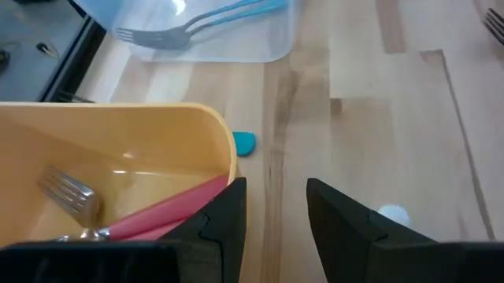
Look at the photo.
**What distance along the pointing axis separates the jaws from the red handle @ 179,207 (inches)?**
2.0 in forward.

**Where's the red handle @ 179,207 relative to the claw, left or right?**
Left, I think.

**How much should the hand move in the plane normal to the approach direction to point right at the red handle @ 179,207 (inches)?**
It's 2.4 in left and 1.7 in down in the gripper's frame.

